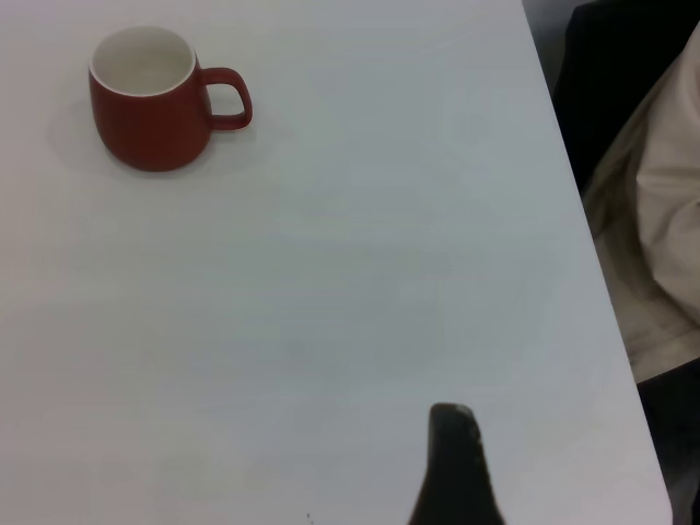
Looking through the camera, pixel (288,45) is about sixty-five centimetres away.
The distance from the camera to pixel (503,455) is forty-seven centimetres.
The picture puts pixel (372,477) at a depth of forty-five centimetres.
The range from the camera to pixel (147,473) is forty-four centimetres.
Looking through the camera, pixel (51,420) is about forty-five centimetres away.
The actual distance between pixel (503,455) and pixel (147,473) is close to twenty-four centimetres.
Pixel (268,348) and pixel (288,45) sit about thirty-two centimetres from each other.
